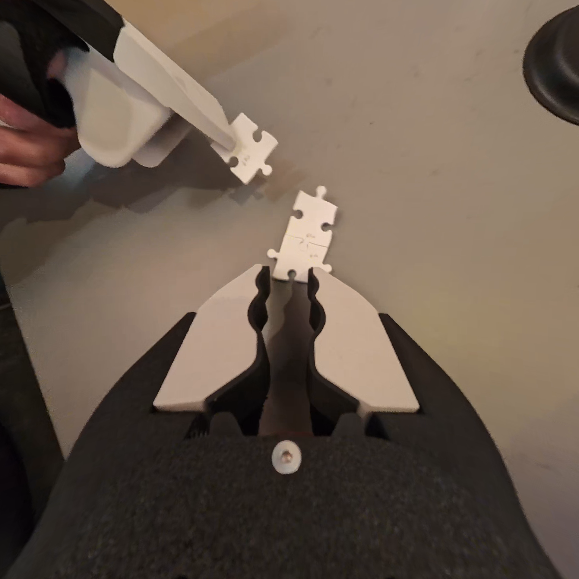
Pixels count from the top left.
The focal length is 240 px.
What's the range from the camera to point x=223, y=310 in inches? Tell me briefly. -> The z-distance from the camera to point x=223, y=310 is 3.7 inches.
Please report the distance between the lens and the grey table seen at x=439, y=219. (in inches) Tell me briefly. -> The distance from the camera to the grey table seen at x=439, y=219 is 5.7 inches.
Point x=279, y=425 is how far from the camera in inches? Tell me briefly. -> The range from the camera to point x=279, y=425 is 5.4 inches.
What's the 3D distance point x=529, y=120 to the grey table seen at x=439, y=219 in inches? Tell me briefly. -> Measured point to point, point x=529, y=120 and the grey table seen at x=439, y=219 are 3.3 inches apart.
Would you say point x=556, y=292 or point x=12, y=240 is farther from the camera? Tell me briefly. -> Out of point x=556, y=292 and point x=12, y=240, the one further from the camera is point x=12, y=240.
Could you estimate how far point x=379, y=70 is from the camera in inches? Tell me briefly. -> The camera sees point x=379, y=70 at a depth of 6.6 inches.
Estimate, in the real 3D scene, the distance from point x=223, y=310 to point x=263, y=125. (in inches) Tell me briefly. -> Point x=223, y=310 and point x=263, y=125 are 5.8 inches apart.
